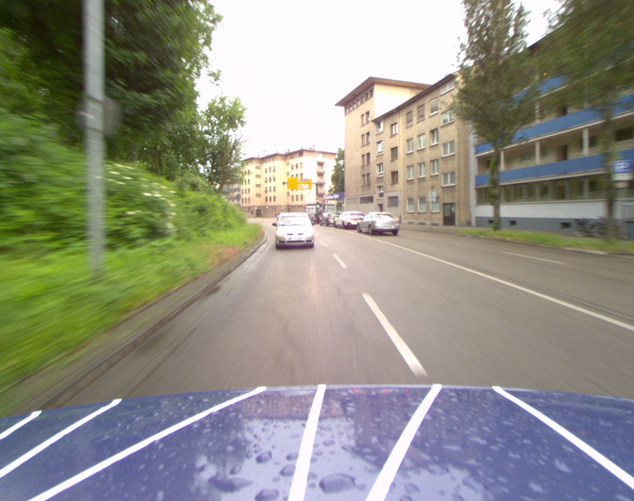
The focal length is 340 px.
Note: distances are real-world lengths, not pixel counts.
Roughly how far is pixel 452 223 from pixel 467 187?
10.8 ft

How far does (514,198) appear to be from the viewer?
2387 centimetres

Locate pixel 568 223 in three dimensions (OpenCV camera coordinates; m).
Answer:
(14.80, -1.62, 19.71)

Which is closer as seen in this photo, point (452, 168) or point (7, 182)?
point (7, 182)

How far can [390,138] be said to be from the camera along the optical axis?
38.9 m

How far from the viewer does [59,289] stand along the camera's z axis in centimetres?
427

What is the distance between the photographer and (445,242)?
56.8 ft

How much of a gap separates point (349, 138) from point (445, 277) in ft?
148

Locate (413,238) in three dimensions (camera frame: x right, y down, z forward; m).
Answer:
(5.54, -0.72, 19.33)

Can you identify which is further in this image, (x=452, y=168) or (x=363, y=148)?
(x=363, y=148)

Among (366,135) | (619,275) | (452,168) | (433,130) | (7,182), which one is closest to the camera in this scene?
(7,182)

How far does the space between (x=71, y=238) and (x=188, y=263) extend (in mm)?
2250

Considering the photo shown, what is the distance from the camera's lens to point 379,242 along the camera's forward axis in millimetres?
17443

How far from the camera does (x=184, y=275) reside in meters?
7.25

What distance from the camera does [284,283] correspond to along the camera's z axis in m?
8.21

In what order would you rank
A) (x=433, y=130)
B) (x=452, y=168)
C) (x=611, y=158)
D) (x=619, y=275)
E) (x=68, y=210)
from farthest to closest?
(x=433, y=130), (x=452, y=168), (x=611, y=158), (x=619, y=275), (x=68, y=210)

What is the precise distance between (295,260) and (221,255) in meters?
2.52

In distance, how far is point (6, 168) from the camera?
6.58 metres

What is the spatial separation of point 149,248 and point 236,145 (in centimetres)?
3427

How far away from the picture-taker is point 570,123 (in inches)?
738

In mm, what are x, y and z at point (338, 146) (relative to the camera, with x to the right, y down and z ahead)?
(4500, -21026, 66693)

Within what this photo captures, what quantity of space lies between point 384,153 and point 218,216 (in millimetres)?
28408

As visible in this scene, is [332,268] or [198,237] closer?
[332,268]
